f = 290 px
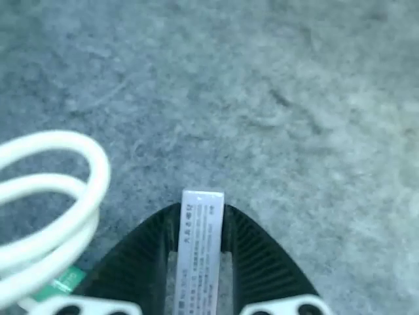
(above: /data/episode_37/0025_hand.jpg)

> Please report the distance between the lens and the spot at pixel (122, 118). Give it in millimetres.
132 millimetres
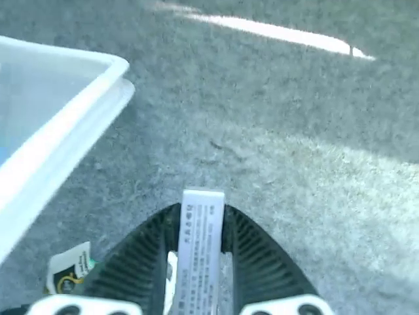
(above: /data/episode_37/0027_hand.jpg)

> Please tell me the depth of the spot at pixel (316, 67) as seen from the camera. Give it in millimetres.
222 millimetres
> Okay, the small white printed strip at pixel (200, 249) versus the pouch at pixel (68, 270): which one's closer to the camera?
The small white printed strip
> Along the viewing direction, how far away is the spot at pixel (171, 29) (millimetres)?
230 millimetres
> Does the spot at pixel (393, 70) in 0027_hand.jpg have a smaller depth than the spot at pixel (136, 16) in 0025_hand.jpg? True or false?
False
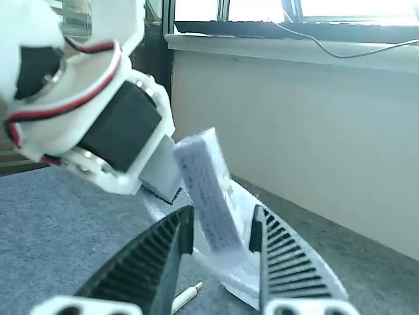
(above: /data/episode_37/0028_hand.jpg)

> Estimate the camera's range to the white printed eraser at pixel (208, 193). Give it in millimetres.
121 millimetres
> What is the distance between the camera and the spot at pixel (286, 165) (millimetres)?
516 millimetres
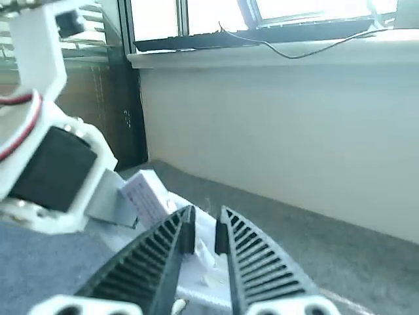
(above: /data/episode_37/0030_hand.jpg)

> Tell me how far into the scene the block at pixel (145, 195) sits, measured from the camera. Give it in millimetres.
148 millimetres
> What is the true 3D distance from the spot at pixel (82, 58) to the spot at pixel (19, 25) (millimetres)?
579 millimetres
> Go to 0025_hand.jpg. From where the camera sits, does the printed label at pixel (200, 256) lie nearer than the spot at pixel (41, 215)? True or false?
True
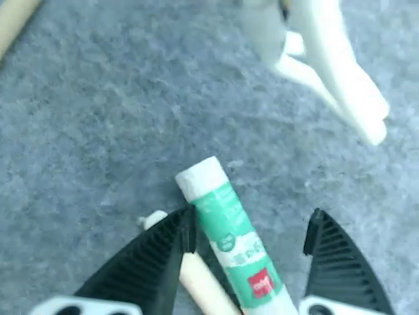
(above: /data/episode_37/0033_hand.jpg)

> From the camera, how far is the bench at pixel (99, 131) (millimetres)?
128 millimetres
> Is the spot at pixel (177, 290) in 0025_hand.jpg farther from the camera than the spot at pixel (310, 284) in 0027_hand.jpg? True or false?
True
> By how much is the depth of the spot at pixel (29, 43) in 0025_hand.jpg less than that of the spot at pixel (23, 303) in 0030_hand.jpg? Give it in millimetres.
192 millimetres
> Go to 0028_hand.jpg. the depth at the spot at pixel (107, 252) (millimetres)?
357 millimetres
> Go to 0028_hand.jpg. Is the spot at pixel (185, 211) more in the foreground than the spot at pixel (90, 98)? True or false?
False
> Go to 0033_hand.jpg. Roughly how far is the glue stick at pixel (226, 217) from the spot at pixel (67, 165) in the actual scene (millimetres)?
72 millimetres
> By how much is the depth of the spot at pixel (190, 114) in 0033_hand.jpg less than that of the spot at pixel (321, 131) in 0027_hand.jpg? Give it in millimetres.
91 millimetres
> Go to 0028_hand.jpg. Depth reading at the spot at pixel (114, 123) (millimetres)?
103 millimetres
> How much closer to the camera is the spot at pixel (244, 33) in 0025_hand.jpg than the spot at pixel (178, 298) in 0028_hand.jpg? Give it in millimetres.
166 millimetres
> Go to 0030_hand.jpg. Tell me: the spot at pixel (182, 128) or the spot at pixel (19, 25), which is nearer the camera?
The spot at pixel (19, 25)
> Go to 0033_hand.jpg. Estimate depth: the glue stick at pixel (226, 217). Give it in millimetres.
114 millimetres
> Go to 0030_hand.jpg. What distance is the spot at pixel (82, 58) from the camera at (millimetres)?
635 millimetres
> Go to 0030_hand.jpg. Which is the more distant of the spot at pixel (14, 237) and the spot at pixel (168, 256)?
The spot at pixel (14, 237)
